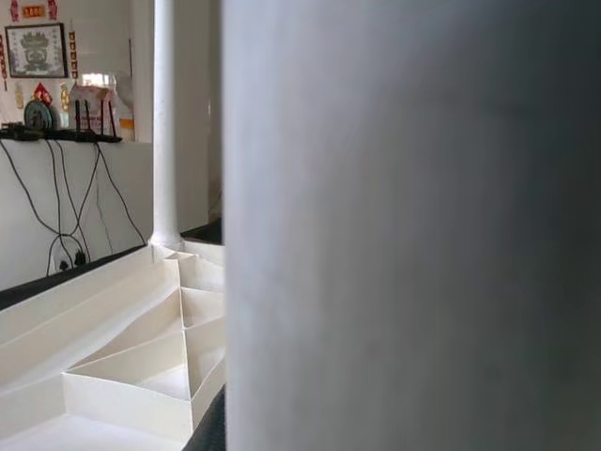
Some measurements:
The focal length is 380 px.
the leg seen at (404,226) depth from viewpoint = 58 millimetres
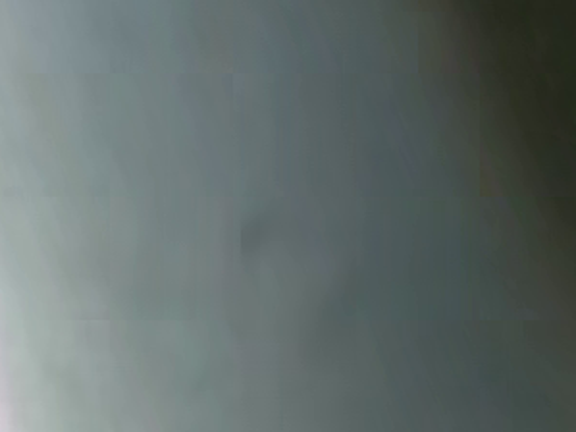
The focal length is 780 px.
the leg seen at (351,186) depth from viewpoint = 61 millimetres
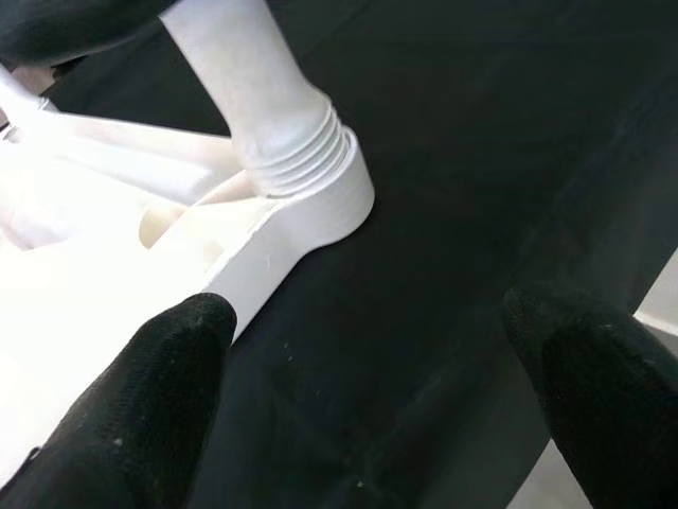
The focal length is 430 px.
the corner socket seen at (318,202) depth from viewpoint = 209 millimetres
